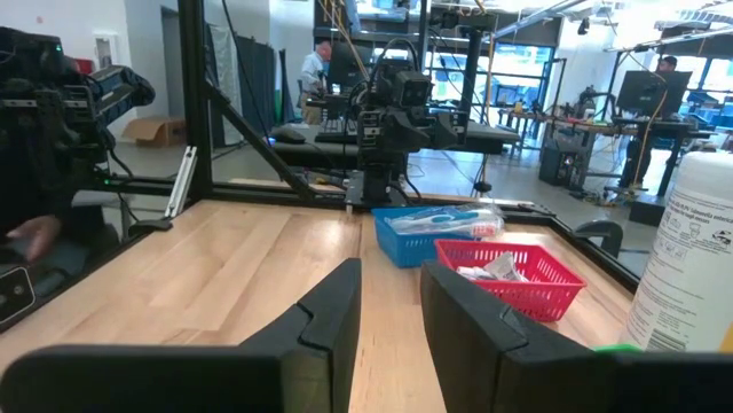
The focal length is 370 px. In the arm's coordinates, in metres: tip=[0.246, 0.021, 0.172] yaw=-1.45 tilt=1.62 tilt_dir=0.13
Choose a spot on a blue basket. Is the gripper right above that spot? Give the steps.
Blue basket: at (408, 248)
Spot straight below the gripper: below the image
Error right in the image ≈ 0.063 m
Error up in the image ≈ 0.389 m
Image right, in the arm's axes = (cos(yaw), sin(yaw)) = (cos(-1.45), sin(-1.45)) = (0.121, -0.993)
Image up, in the arm's axes = (-sin(yaw), cos(yaw)) = (0.993, 0.121)
Move = error right × image right + error up × image up = 0.063 × (0.121, -0.993) + 0.389 × (0.993, 0.121) = (0.394, -0.015) m
Goal = tip + move = (0.246, 0.021) + (0.394, -0.015) = (0.640, 0.006) m
Length of the move = √(0.394² + (-0.015)²) = 0.394 m
Lined up (within 0.02 m)? 0.394 ≥ 0.02, so no
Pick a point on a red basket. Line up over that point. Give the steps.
Red basket: at (541, 297)
Spot straight below the gripper: below the image
Error right in the image ≈ 0.200 m
Error up in the image ≈ 0.269 m
Image right, in the arm's axes = (cos(yaw), sin(yaw)) = (cos(-1.45), sin(-1.45)) = (0.121, -0.993)
Image up, in the arm's axes = (-sin(yaw), cos(yaw)) = (0.993, 0.121)
Move = error right × image right + error up × image up = 0.200 × (0.121, -0.993) + 0.269 × (0.993, 0.121) = (0.291, -0.166) m
Goal = tip + move = (0.246, 0.021) + (0.291, -0.166) = (0.537, -0.145) m
Length of the move = √(0.291² + (-0.166)²) = 0.335 m
Lined up before moving (within 0.02 m)? 0.335 ≥ 0.02, so no
